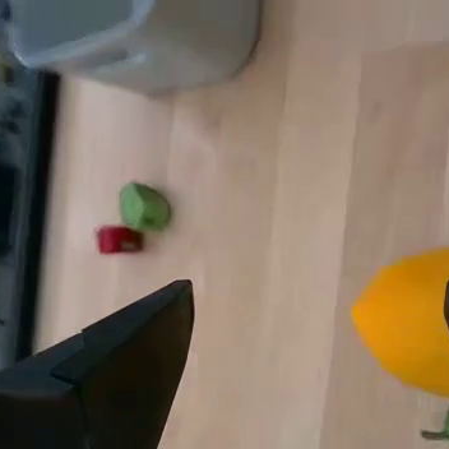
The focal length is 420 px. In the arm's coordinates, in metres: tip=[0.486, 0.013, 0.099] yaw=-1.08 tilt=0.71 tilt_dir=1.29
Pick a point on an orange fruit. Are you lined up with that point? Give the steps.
Orange fruit: at (413, 316)
Spot straight below the gripper: (385, 300)
Offset right in the image ~ 0.012 m
Offset up in the image ~ -0.005 m
Image right, in the arm's axes = (cos(yaw), sin(yaw)) = (cos(-1.08), sin(-1.08)) = (0.471, -0.882)
Image up, in the arm's axes = (-sin(yaw), cos(yaw)) = (0.882, 0.471)
Move = offset right * image right + offset up * image up = 0.012 * (0.471, -0.882) + (-0.005) * (0.882, 0.471) = (0.001, -0.013) m
New position = tip + move = (0.486, 0.013) + (0.001, -0.013) = (0.487, 0.000) m
Distance to move = sqrt(0.001**2 + (-0.013)**2) = 0.013 m
Lined up (within 0.02 m)? 0.013 < 0.02, so yes
